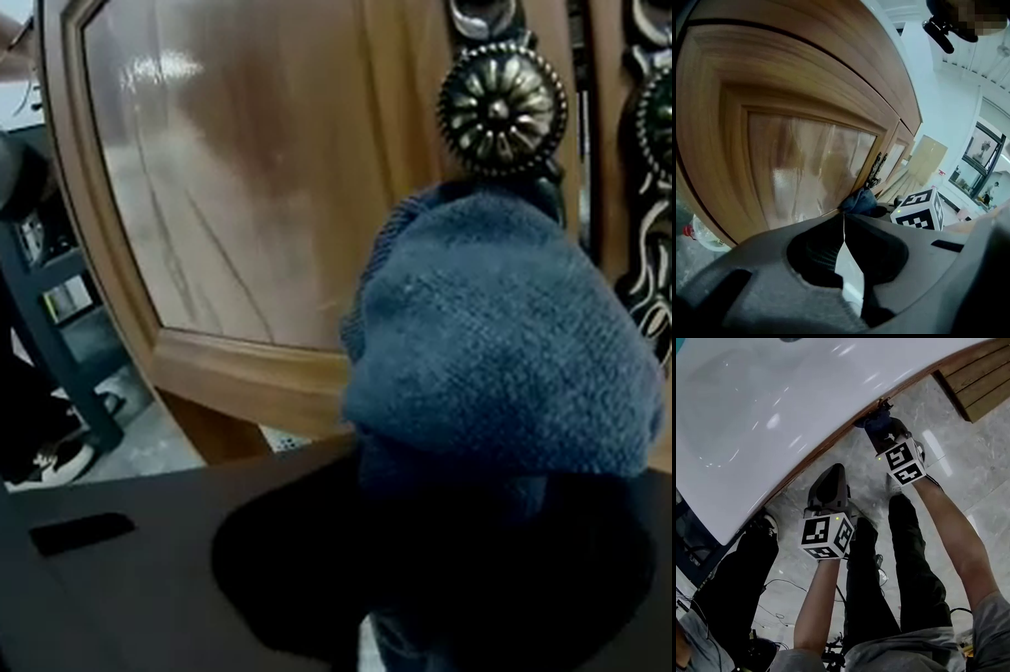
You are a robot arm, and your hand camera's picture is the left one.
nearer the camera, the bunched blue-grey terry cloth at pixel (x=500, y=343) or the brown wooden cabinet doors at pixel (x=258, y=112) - The bunched blue-grey terry cloth
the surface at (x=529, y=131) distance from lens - 5.6 cm
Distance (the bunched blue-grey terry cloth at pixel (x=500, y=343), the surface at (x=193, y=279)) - 15.4 cm
